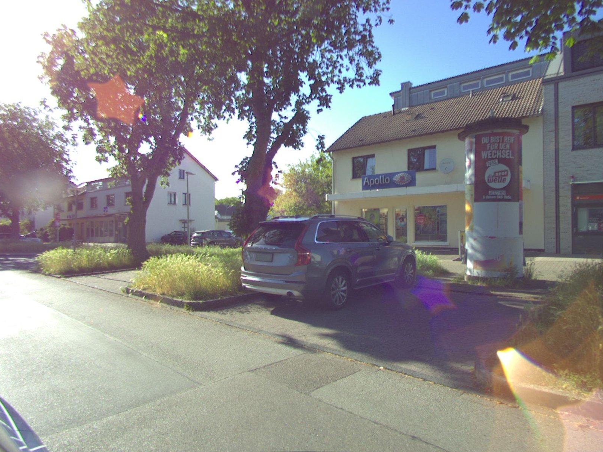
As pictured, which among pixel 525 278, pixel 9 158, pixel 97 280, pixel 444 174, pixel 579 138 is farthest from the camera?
pixel 9 158

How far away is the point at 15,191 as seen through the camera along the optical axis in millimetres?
29039

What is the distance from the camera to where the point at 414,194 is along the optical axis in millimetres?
20042

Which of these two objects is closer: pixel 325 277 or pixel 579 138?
pixel 325 277

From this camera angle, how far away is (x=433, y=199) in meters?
19.4

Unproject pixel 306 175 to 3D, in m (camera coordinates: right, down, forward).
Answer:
(0.76, -6.45, 49.67)

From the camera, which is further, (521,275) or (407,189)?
(407,189)

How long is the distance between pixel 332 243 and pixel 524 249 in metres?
5.57

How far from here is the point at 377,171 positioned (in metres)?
21.5

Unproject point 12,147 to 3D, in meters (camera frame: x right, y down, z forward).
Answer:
(-21.86, -5.83, 28.76)

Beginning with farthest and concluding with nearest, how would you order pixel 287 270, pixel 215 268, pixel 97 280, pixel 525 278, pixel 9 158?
pixel 9 158
pixel 97 280
pixel 525 278
pixel 215 268
pixel 287 270

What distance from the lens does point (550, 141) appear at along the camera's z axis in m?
16.1

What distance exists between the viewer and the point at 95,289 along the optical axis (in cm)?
981

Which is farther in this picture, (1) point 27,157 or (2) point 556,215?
(1) point 27,157

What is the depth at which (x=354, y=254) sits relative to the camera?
7310 millimetres

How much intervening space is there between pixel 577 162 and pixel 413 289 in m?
12.0

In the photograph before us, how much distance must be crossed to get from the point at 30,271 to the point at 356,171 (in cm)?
1780

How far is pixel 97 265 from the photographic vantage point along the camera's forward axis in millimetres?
13968

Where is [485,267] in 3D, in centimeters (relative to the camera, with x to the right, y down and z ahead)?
(461, 102, 935)

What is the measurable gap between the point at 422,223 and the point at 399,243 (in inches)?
480

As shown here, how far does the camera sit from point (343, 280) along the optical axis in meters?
7.08

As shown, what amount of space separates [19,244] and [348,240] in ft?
97.5

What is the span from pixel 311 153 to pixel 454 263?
1666 inches
